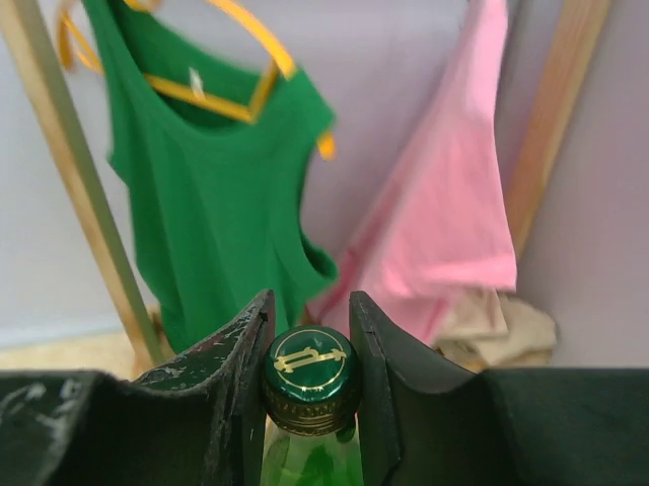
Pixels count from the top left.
Q1. Pixel (424, 104) — depth in mm?
A1. 586 mm

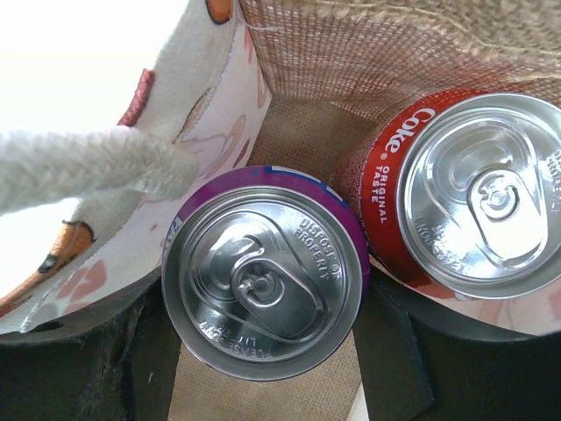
Q2. Pixel (224, 402) — depth in mm?
A2. 211 mm

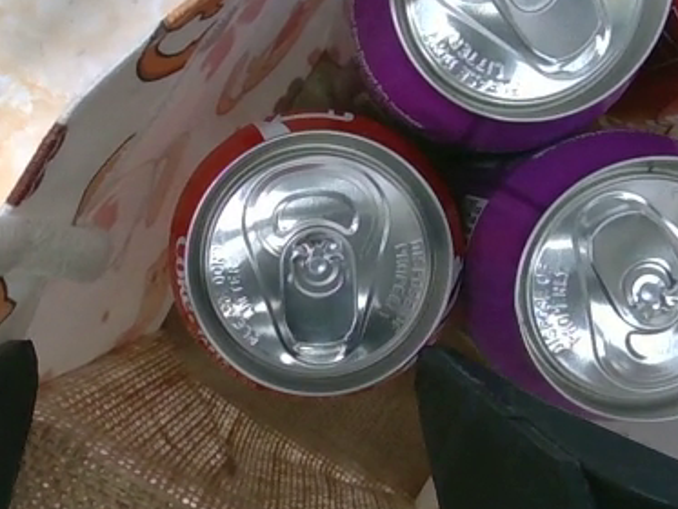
Q3. Pixel (322, 362) — depth in mm?
A3. 143 mm

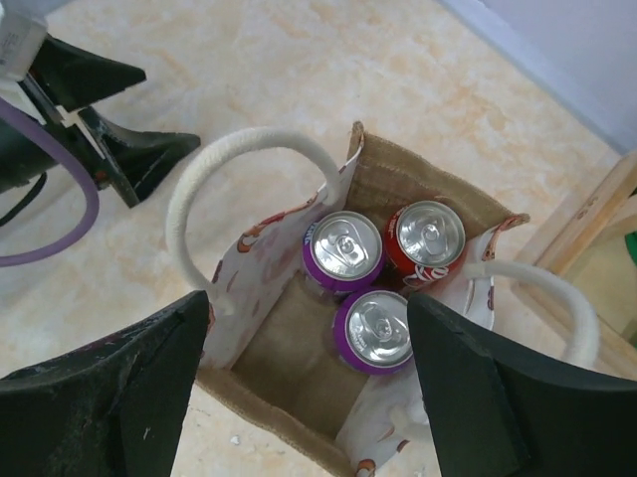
Q4. Pixel (247, 25) — depth in mm?
A4. 480 mm

